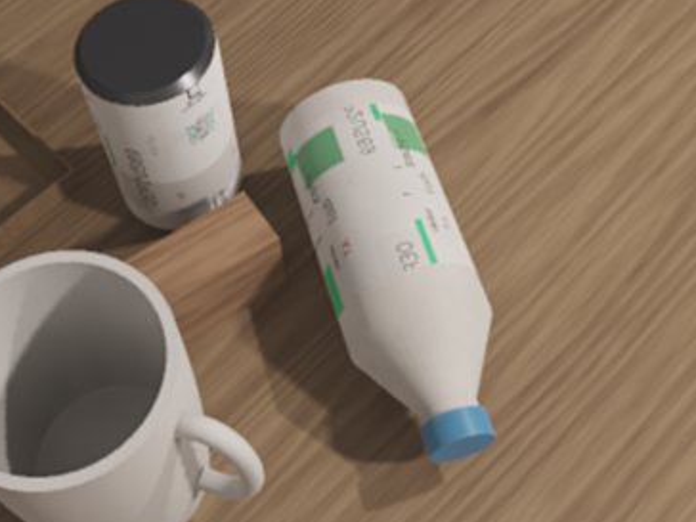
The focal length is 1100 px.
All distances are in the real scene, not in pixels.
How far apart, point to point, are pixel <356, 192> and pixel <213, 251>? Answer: 3 inches
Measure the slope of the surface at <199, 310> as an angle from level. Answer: 90 degrees
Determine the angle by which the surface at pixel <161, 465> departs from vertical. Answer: 1 degree
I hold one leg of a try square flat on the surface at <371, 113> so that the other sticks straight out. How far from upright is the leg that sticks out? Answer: 16 degrees
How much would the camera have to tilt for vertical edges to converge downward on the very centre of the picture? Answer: 28 degrees
